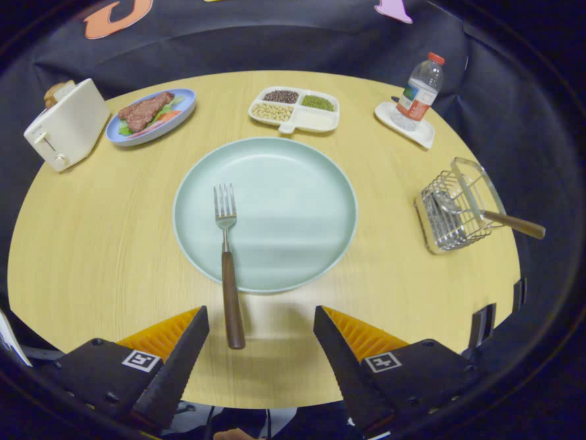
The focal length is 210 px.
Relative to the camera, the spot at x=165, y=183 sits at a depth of 10.2 inches.
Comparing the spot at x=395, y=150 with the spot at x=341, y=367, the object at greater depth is the spot at x=395, y=150.
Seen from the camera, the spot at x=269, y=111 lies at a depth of 13.2 inches.
